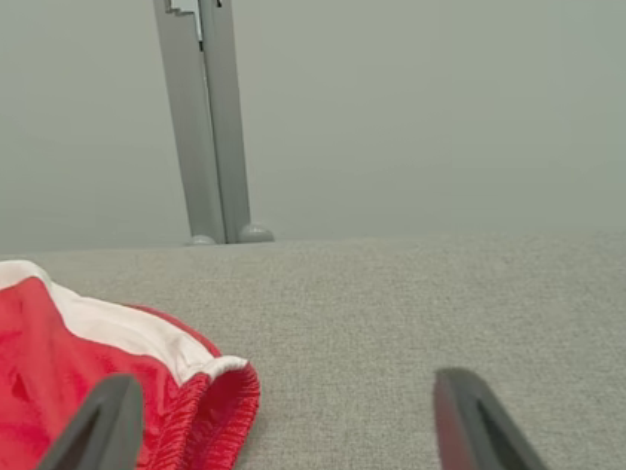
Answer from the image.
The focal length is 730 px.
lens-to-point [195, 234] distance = 0.780 meters
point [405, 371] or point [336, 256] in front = point [405, 371]
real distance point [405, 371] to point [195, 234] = 0.486 meters
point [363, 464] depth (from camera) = 0.272 meters
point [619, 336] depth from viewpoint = 0.352 meters
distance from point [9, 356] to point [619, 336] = 0.285 meters
